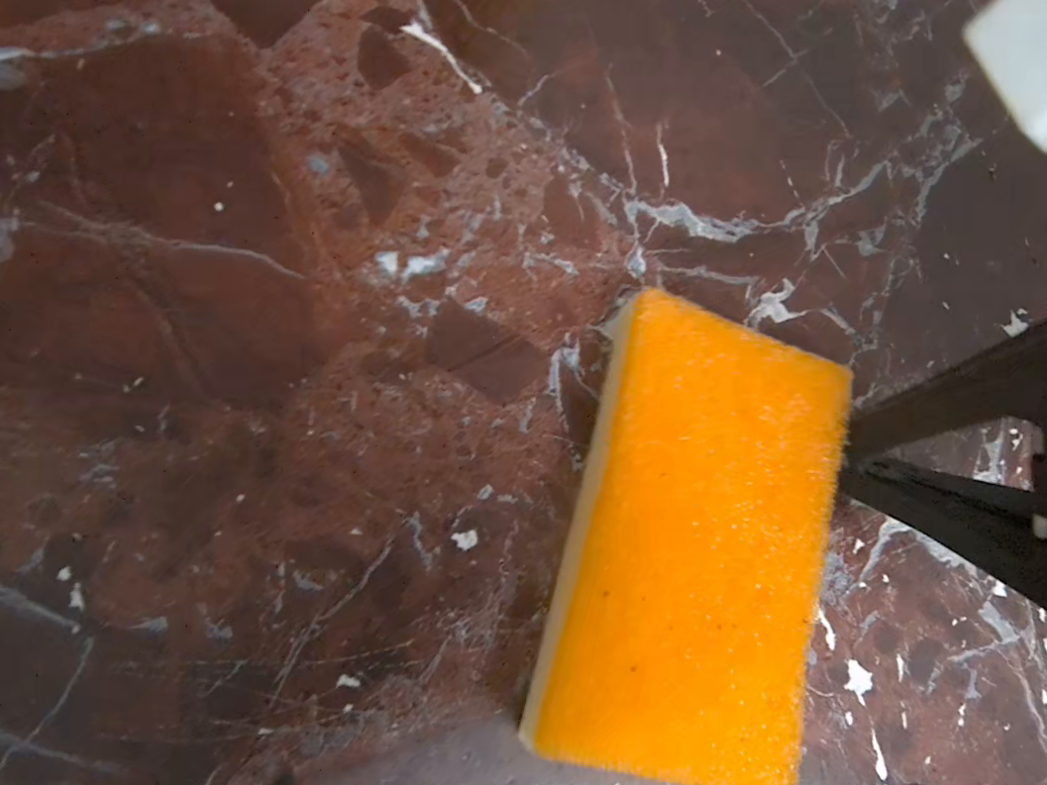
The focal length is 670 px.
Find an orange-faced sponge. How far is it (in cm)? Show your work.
Location: (667, 682)
Edges: (653, 778), (752, 332)
Span in pixels = √((752 − 653)² + (778 − 332)²) = 457 px
Real span ≈ 11.2 cm
Depth = focal length × real span / span in pixels = 670 × 11.2 / 457 = 16.4 cm
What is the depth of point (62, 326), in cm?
15.5
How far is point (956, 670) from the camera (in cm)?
21.8
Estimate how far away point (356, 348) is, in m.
0.17
